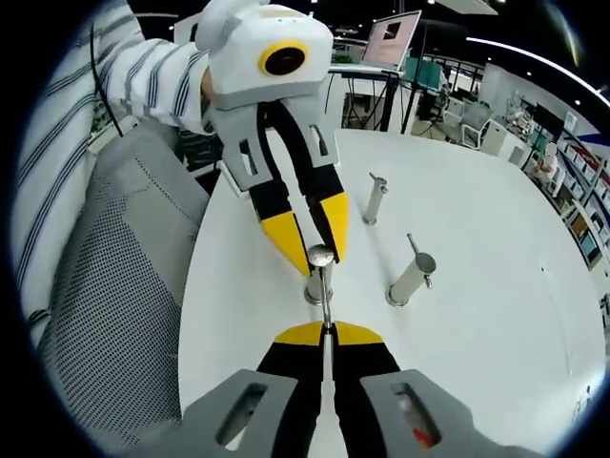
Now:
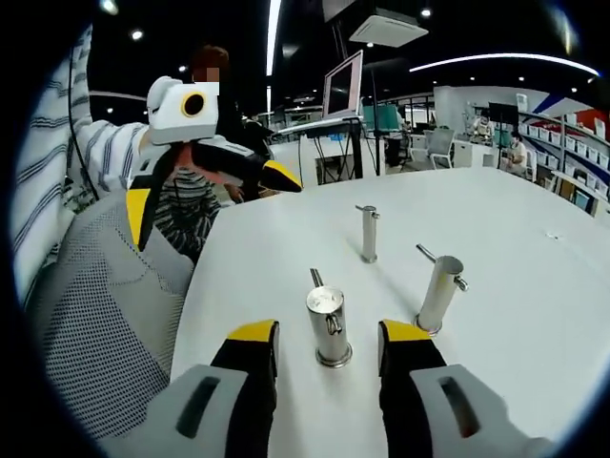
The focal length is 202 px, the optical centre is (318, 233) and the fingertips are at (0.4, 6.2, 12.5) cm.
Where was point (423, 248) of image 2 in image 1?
[412, 238]
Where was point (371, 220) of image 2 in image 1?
[379, 192]
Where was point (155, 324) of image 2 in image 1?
[170, 255]
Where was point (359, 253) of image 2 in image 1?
[362, 213]
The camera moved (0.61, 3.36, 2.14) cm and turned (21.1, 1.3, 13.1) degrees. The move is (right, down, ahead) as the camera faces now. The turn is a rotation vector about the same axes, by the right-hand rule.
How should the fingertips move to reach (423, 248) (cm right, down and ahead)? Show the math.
Same point in image 1: (412, 238)
Lens distortion: small
Corrected for the turn = (412, 238) rotated by (-21.1, -1.3, -13.1) degrees = (419, 292)
Disparity in y = 292 - 248 = 44 px
Pixels from centre = 292 - 233 = 59 px
Depth = (focal length × move down - pixels from centre × move ahead) / disparity = (202 × 3.36 - 59 × 2.14) / 44 = (678.72 - 126.26) / 44 = 552.46 / 44 = 12.6 cm
Right of the camera ≈ 7.2 cm
Down from the camera ≈ 1.0 cm
From the fingertips = (right, down, depth) - fingertips = (7.2, 1.0, 12.6) - (0.4, 6.2, 12.5) = (6.8, -5.2, 0.1) cm
Would closing now pinch that exact spot? no
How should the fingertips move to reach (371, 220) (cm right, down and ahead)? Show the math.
Same point in image 1: (379, 192)
Lens distortion: too large to triangulate
Depth by eye ≈ 19.8 cm
Right of the camera = (x - centre x) × depth / focal length = (371 - 318) × 19.8 / 202 = 5.2 cm
Down from the camera = (y - centre y) × depth / focal length = (220 - 233) × 19.8 / 202 = -1.3 cm
From the fingertips = (right, down, depth) - fingertips = (5.2, -1.3, 19.8) - (0.4, 6.2, 12.5) = (4.8, -7.5, 7.3) cm
Would closing now pinch that exact spot? no
